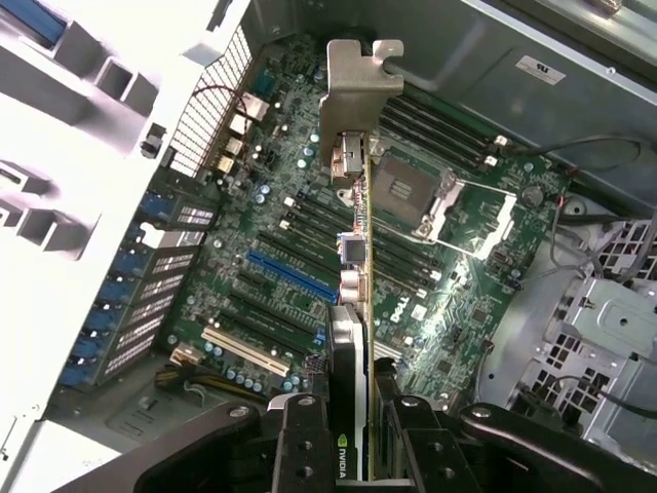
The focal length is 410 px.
Prompt: Between the processor socket at (411, 191) and point (310, 430), which is at greater depth?
Response: the processor socket at (411, 191)

Prompt: The motherboard at (482, 221) — depth? Roughly is fine.
Response: 15in

Prompt: Nearer to camera: point (612, 399), or point (528, 340)?
Response: point (612, 399)

Prompt: Taking 6.1in as the threshold, is point (474, 300) beyond it from the camera? Return a boolean.
Response: true

